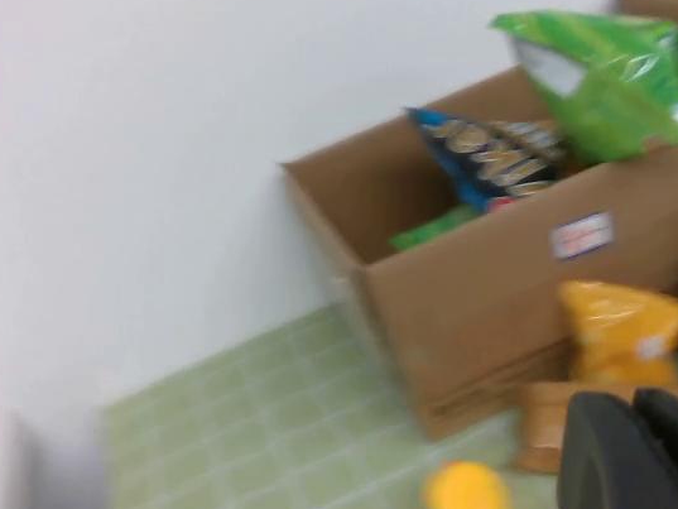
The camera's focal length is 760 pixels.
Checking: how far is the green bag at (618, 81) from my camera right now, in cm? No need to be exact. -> 47 cm
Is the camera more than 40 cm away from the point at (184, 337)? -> Yes
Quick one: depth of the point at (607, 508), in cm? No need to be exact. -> 8 cm
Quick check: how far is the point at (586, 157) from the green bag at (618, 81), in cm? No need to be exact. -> 7 cm
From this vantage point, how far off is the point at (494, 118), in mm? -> 671 mm
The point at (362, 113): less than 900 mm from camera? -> Yes
